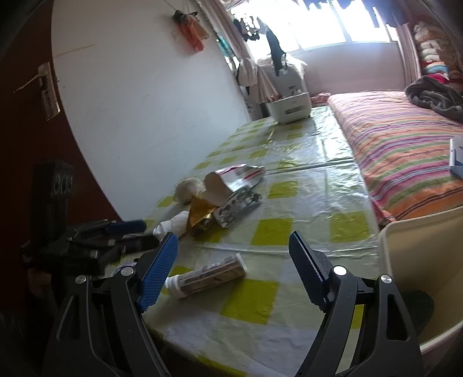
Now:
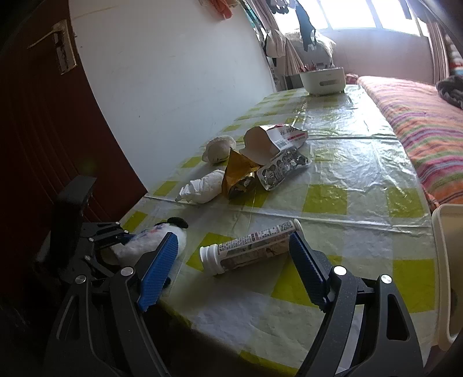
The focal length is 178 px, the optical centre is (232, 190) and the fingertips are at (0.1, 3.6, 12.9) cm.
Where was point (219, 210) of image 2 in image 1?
[185, 246]
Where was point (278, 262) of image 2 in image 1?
[226, 287]
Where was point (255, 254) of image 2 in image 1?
[206, 282]
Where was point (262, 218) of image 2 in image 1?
[217, 252]
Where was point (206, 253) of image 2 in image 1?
[170, 281]
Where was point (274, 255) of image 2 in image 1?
[221, 282]
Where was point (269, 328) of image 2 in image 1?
[219, 338]
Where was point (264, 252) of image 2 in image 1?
[213, 280]
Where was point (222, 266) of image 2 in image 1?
[183, 291]
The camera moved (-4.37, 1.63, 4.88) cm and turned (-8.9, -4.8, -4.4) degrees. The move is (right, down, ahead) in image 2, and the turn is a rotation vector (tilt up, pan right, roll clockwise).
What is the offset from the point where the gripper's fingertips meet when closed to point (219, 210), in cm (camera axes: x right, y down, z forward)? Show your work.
Match in image 1: (185, 246)
Lens distortion: too large to triangulate
Depth ≈ 26.5 cm
Right of the camera ≈ -2.1 cm
Down from the camera ≈ 3.1 cm
Offset = (right, down, depth) - fingertips = (-2.1, 3.1, 26.5) - (0.1, 3.6, 12.9) = (-2.2, -0.5, 13.6) cm
Between the fingers? no
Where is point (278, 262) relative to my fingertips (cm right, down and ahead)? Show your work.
Match in image 1: (226, 287)
Lens distortion: too large to triangulate
Depth ≈ 16.4 cm
Right of the camera ≈ 4.5 cm
Down from the camera ≈ 7.2 cm
Offset = (right, down, depth) - fingertips = (4.5, 7.2, 16.4) - (0.1, 3.6, 12.9) = (4.4, 3.6, 3.5) cm
Between the fingers? no
